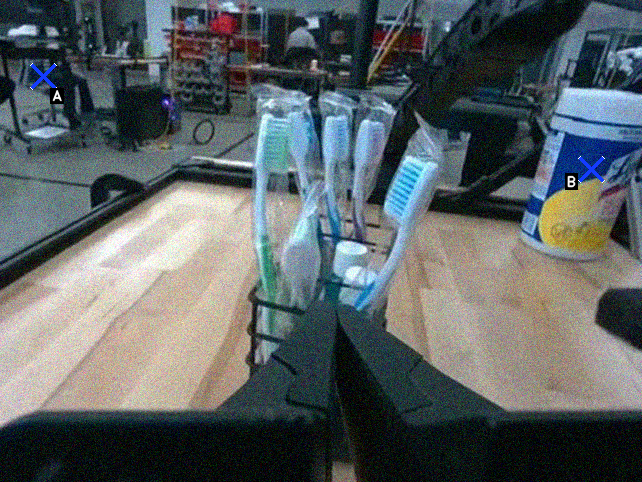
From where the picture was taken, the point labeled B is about 55.1 cm away.
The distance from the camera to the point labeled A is 364.7 cm.
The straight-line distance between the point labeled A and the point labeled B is 437.3 cm.
